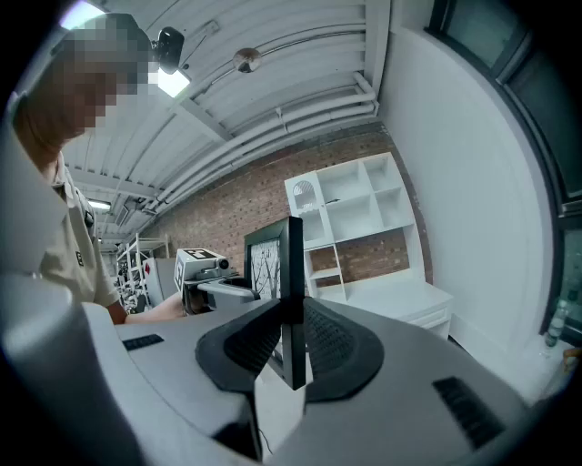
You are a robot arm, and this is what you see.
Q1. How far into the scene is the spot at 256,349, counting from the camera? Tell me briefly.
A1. Along the camera's viewing axis, the spot at 256,349 is 0.072 metres out.

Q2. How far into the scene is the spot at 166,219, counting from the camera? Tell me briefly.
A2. Along the camera's viewing axis, the spot at 166,219 is 2.442 metres out.

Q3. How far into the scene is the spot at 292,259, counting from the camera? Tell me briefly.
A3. Along the camera's viewing axis, the spot at 292,259 is 0.111 metres out.

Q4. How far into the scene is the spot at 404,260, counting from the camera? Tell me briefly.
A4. Along the camera's viewing axis, the spot at 404,260 is 1.154 metres out.

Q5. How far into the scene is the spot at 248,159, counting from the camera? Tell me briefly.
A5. Along the camera's viewing axis, the spot at 248,159 is 1.730 metres out.

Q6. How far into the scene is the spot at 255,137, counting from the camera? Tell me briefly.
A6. Along the camera's viewing axis, the spot at 255,137 is 1.407 metres out.

